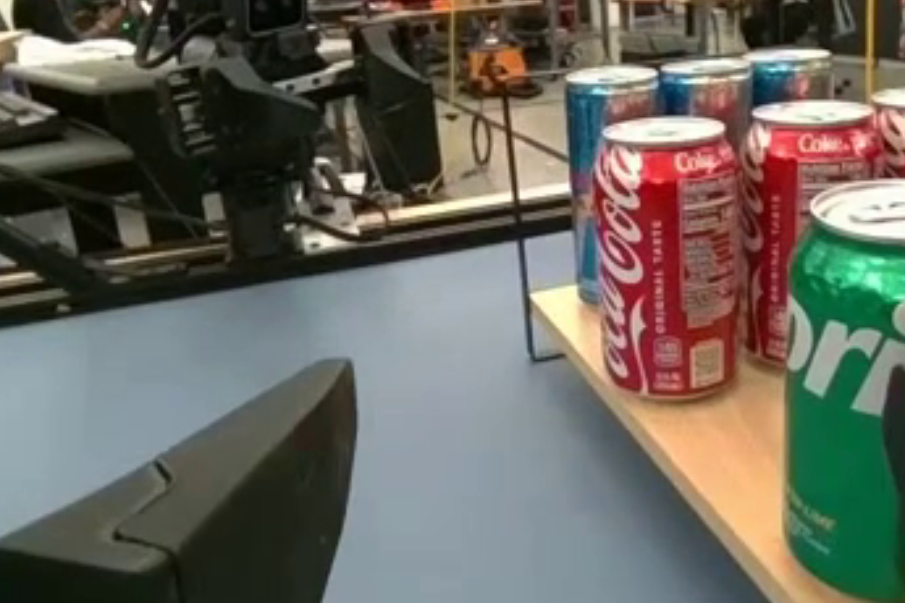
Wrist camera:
- Gust hitting the green can at (x=898, y=237) on its centre-facing side: would it move left or right in the photo?
A) left
B) right
- B) right
- Would the red Coca-Cola can at (x=664, y=155) need a longer hook than the green can at (x=898, y=237) to pull it in to the camera?
A) no
B) yes
- B) yes
- To widen the gap between the red Coca-Cola can at (x=664, y=155) and the green can at (x=898, y=237), which way in the picture should the red Coca-Cola can at (x=664, y=155) be slid, left or right?
A) right
B) left
- B) left
- When rendering a z-buffer whose values increase with distance from the camera, which has the smaller value, the red Coca-Cola can at (x=664, y=155) or the green can at (x=898, y=237)?
A) the red Coca-Cola can
B) the green can
- B) the green can
- If the goal is to get the red Coca-Cola can at (x=664, y=155) farther from the photo's vertical midline, should I tap its left or right side?
A) left
B) right
- A) left
